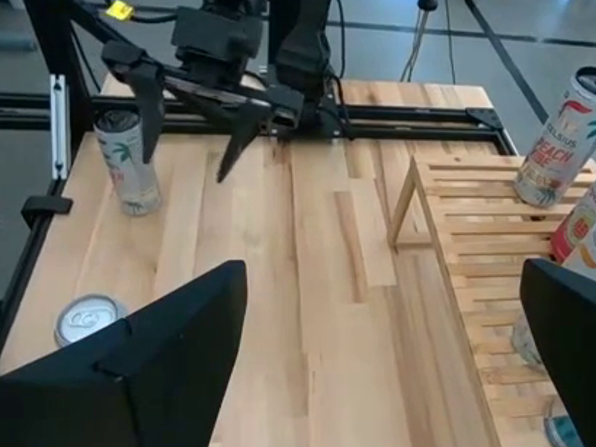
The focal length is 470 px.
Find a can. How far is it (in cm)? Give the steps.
Position in the image: (576, 128)
Endpoints: (545, 123), (593, 151)
Size in the image = sqrt((593 - 545)^2 + (151 - 123)^2) = 56 px
Physical size ≈ 5.5 cm
Depth = focal length * physical size / size in the image = 470 * 5.5 / 56 = 46.2 cm
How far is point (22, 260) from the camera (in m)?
0.597
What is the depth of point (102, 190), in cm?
69.2
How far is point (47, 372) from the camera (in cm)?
5.9
